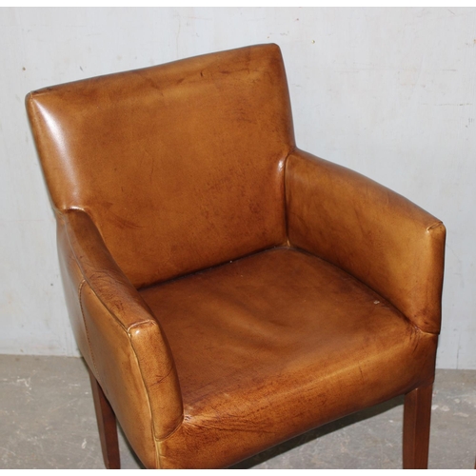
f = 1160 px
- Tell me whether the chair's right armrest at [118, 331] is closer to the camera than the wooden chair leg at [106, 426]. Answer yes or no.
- yes
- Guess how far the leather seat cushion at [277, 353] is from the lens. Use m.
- That's 2.00 m.
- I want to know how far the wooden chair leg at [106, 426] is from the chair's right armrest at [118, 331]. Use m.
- Just about 0.54 m.
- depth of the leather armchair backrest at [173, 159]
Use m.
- Close to 2.20 m.
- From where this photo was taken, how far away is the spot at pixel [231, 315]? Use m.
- It's 2.13 m away.
